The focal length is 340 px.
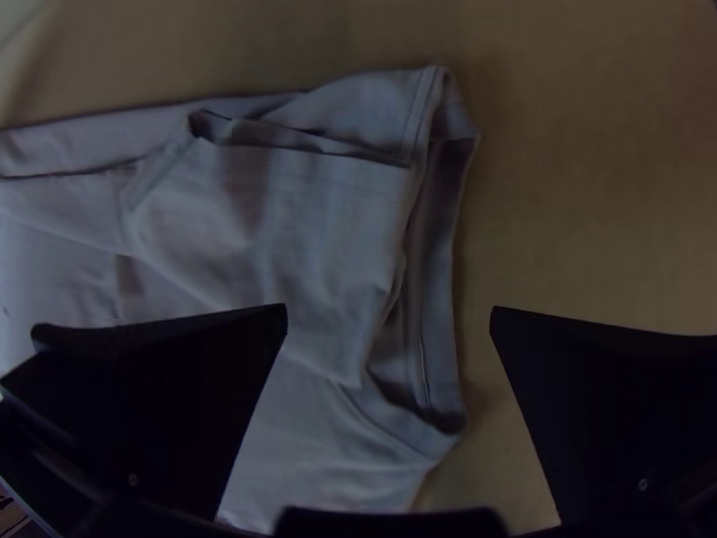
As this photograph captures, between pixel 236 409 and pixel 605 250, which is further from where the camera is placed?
pixel 605 250

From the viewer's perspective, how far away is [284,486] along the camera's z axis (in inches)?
8.24

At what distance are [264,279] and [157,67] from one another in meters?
0.184

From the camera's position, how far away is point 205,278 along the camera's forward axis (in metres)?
0.180

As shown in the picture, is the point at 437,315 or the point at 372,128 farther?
the point at 437,315

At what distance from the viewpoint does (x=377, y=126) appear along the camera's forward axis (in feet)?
0.508

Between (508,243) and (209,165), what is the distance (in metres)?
0.166

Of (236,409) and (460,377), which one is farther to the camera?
(460,377)

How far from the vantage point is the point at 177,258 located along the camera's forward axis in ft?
0.576

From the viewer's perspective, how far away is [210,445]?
70 mm

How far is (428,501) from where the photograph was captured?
7.83 inches

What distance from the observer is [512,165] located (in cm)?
17.1

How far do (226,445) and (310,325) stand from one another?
0.101 meters

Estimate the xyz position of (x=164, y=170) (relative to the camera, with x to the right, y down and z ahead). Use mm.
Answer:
(-115, -53, 172)

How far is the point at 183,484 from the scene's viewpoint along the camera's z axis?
2.32 inches

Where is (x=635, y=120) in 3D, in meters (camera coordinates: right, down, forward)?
(0.184, -0.094, 0.155)

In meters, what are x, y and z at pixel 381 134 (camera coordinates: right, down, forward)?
(0.011, -0.065, 0.156)

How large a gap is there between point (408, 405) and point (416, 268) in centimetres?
8.2

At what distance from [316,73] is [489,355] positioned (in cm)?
19.5

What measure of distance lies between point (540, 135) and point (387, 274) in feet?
0.397

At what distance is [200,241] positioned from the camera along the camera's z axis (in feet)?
0.556
